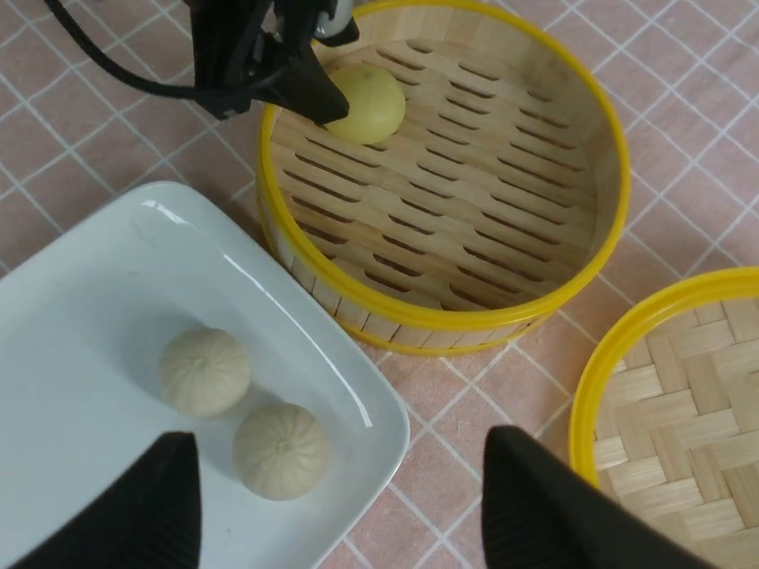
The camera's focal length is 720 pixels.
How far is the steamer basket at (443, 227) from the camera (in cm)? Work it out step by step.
Real span ~ 22.6 cm
Edges: (317, 299), (564, 51)
Apparent span = sqrt((564 - 317)**2 + (299 - 51)**2) = 350 px
Distance = focal length * real span / apparent span = 720 * 22.6 / 350 = 46.5 cm
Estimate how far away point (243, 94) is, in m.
0.34
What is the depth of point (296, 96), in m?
0.36
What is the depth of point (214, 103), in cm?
34.3
